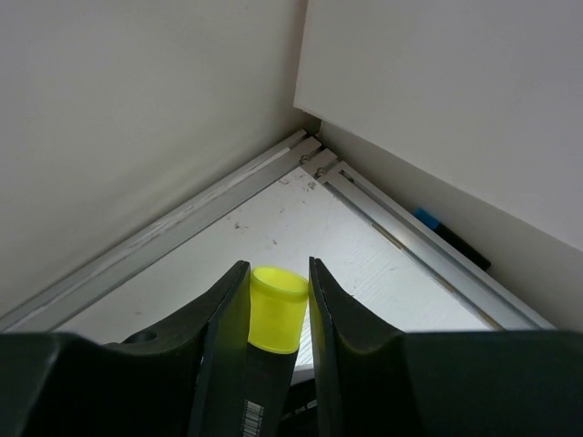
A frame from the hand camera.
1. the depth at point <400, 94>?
13.0 inches.
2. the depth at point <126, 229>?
15.3 inches.
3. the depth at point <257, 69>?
14.4 inches.
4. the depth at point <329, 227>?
16.0 inches.
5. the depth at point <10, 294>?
13.1 inches.
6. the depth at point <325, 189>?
17.2 inches.
